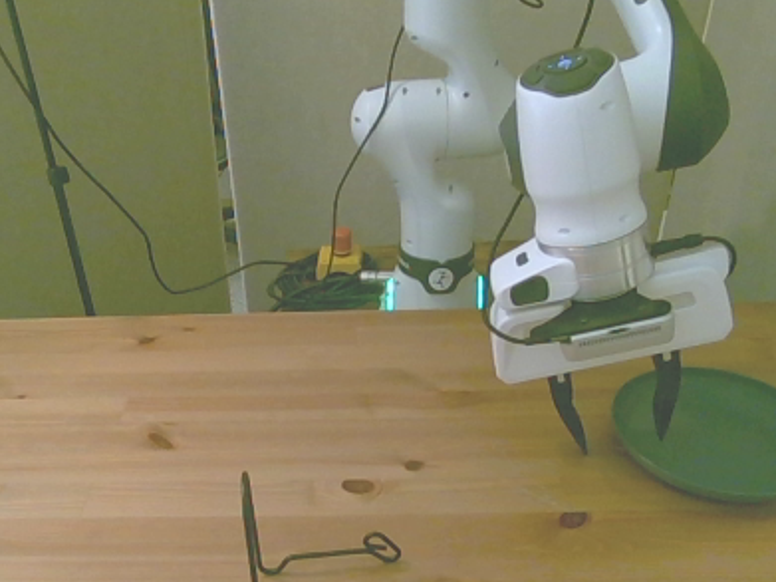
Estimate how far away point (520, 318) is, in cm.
65.0
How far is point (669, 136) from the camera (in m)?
0.625
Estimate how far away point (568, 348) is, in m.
0.669
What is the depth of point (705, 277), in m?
0.625
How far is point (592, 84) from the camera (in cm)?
54.8
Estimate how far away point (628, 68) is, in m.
0.634
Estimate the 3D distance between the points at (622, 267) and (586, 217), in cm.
5.0
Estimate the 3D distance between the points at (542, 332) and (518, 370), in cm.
4.0
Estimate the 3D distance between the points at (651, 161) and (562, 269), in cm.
12.9
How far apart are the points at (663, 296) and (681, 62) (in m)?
0.185
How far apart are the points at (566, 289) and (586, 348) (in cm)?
7.3
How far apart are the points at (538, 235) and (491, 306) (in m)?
0.080
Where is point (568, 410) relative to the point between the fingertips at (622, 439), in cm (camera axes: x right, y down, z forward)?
-5.8, -2.9, -2.4
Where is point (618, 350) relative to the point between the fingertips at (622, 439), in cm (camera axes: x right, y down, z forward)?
-2.9, -8.2, -6.7
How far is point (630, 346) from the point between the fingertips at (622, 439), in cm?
11.2
